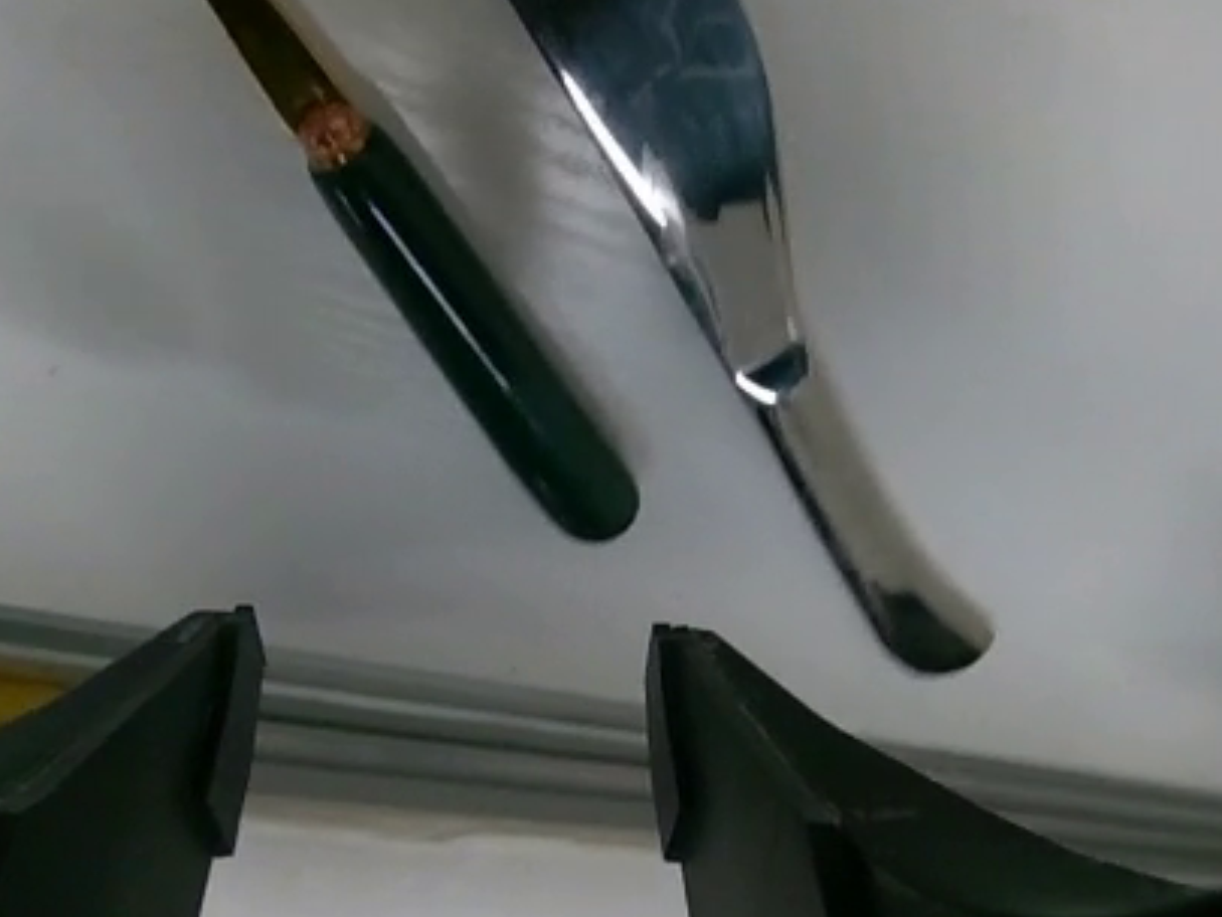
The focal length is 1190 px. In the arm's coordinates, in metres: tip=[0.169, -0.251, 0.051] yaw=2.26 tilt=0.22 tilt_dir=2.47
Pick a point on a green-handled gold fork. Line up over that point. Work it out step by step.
Green-handled gold fork: at (435, 330)
Going straight down, the gripper lands at: (394, 423)
Offset right in the picture ~ 0.006 m
Offset up in the picture ~ 0.023 m
Picture right, in the arm's axes = (cos(yaw), sin(yaw)) = (cos(2.26), sin(2.26)) = (-0.636, 0.772)
Picture up, in the arm's axes = (-sin(yaw), cos(yaw)) = (-0.772, -0.636)
Move = offset right * picture right + offset up * picture up = 0.006 * (-0.636, 0.772) + 0.023 * (-0.772, -0.636) = (-0.022, -0.010) m
Target = tip + move = (0.169, -0.251) + (-0.022, -0.010) = (0.147, -0.261) m
Length of the move = sqrt((-0.022)**2 + (-0.010)**2) = 0.024 m
Lined up to begin with (within 0.02 m)? 0.024 >= 0.02, so no
